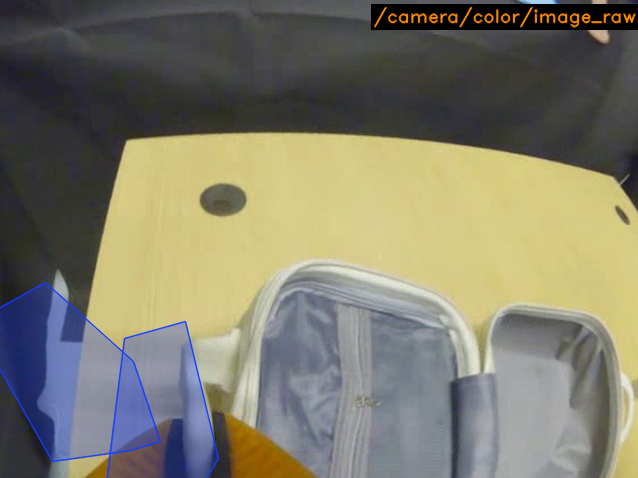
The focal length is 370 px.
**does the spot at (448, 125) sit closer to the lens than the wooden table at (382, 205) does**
No

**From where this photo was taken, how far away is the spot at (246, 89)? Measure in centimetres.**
70.0 cm

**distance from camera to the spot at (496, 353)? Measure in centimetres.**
38.4 cm

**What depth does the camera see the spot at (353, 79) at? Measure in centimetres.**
71.5 cm

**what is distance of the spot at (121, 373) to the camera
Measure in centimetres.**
30.2 cm

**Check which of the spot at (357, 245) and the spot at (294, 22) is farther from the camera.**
The spot at (294, 22)

